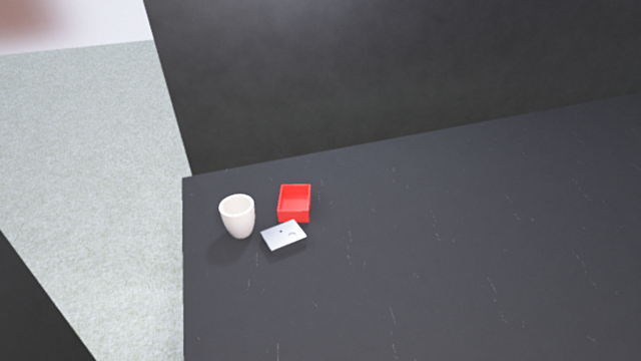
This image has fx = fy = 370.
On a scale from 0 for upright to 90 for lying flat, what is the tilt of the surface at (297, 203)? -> approx. 90°
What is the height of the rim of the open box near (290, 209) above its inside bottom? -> approx. 23 millimeters
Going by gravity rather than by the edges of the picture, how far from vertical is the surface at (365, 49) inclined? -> approx. 0°
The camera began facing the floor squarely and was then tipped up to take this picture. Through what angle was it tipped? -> approx. 54°
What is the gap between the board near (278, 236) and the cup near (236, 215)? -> approx. 18 millimeters
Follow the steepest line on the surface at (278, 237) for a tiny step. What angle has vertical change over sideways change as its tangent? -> approx. 1°
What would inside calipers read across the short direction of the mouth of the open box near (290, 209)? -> approx. 49 millimeters
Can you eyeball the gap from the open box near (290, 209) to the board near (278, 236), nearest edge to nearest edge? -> approx. 12 millimeters
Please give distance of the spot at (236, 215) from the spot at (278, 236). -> approx. 75 millimeters
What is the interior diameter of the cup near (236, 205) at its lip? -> approx. 47 millimeters
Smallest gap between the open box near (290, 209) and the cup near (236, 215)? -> approx. 39 millimeters
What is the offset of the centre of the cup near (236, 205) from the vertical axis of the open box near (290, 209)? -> approx. 105 millimeters
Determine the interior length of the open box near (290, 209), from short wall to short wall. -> approx. 70 millimeters
